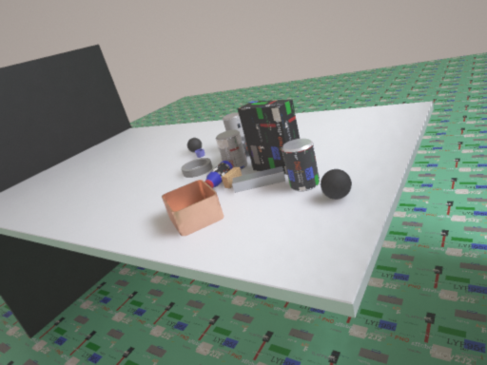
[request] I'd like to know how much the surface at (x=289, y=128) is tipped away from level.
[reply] Approx. 90 deg.
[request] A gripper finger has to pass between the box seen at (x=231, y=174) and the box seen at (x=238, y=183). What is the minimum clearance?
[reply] Approx. 8 millimeters.
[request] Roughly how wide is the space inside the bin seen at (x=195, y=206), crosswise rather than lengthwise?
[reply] Approx. 103 millimeters.
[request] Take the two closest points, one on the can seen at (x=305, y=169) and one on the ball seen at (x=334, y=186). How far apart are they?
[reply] Approx. 42 millimeters.
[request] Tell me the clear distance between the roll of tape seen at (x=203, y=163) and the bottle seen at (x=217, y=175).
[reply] Approx. 63 millimeters.
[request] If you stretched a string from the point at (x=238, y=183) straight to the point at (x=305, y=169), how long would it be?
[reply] Approx. 192 millimeters.
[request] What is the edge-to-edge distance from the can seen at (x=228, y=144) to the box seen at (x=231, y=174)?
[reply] Approx. 49 millimeters.
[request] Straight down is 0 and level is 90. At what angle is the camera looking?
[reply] Approx. 66 deg.
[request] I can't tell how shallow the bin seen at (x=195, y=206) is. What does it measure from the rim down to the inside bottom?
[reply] Approx. 61 millimeters.
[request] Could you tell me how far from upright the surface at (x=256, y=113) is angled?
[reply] Approx. 1 deg.
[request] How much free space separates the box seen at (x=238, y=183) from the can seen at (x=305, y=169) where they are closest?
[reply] Approx. 26 millimeters.
